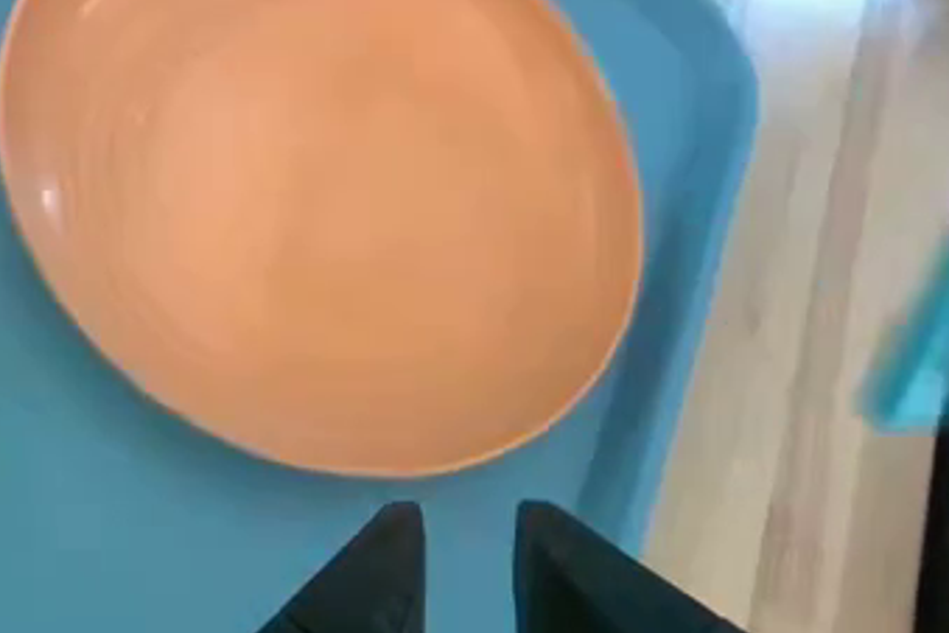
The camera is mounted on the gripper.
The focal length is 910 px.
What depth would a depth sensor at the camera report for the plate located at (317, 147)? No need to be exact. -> Around 36 centimetres.
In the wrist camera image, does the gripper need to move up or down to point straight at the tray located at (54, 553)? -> The answer is down.
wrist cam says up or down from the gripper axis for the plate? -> I'd say up.
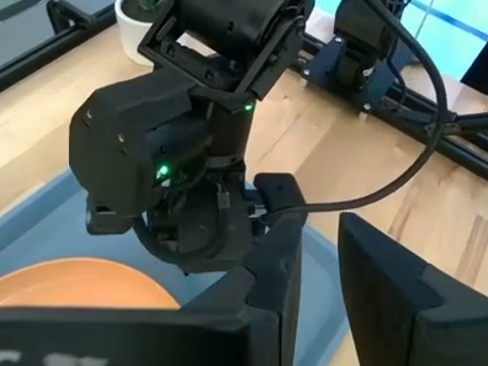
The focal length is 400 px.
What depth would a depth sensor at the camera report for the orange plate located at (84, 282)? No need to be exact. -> Around 39 centimetres.
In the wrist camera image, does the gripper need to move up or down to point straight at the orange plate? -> The answer is down.
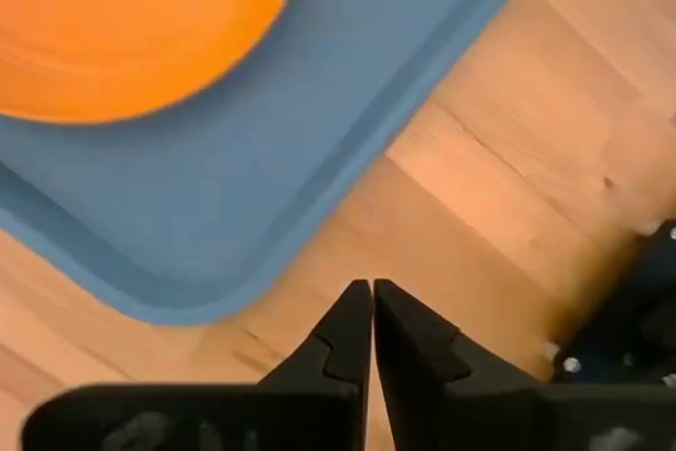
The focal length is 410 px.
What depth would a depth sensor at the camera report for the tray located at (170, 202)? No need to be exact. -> Around 24 centimetres.
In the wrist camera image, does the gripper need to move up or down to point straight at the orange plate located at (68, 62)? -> The answer is up.
